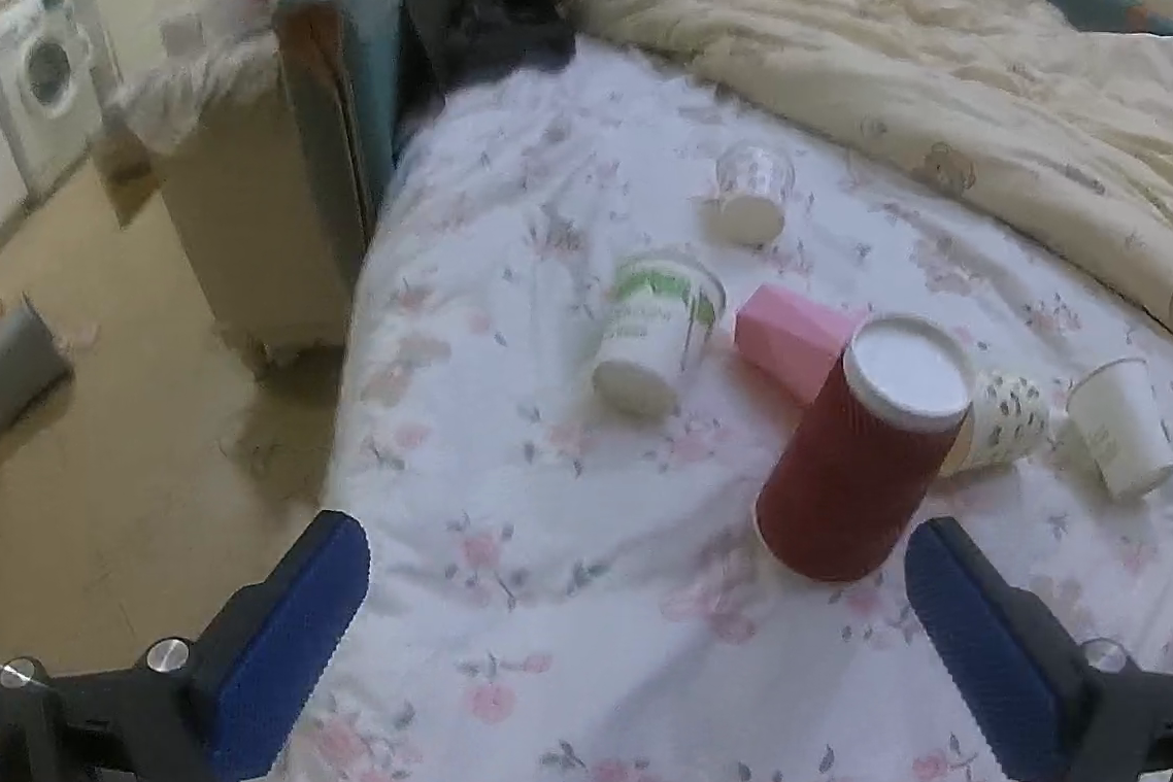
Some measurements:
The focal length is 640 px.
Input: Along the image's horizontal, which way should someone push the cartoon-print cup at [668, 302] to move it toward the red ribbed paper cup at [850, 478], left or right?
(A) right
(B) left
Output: A
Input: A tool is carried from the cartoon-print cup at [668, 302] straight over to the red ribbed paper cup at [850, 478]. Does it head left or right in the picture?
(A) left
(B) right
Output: B
